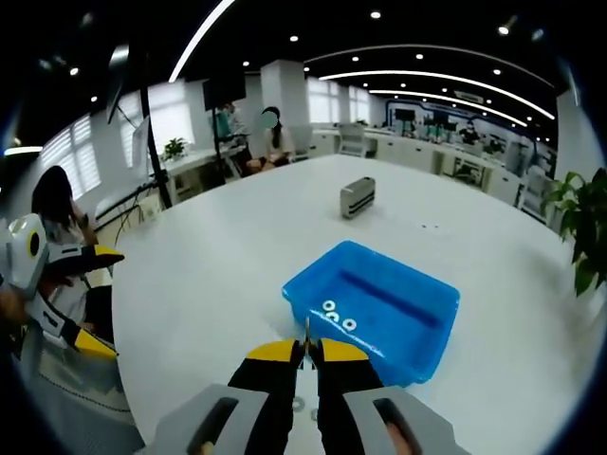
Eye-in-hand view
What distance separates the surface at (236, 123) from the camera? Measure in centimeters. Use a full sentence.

From the lens, the surface at (236, 123) is about 156 cm away.

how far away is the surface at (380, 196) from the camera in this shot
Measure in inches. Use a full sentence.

The surface at (380, 196) lies at roughly 21 in from the camera.

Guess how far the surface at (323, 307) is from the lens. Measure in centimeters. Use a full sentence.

In this image, the depth of the surface at (323, 307) is roughly 23 cm.

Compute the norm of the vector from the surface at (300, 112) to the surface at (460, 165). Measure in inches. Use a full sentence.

Measured point to point, the surface at (300, 112) and the surface at (460, 165) are 143 in apart.

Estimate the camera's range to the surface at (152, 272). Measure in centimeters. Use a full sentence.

The range from the camera to the surface at (152, 272) is 30 cm.

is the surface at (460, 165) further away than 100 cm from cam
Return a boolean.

True

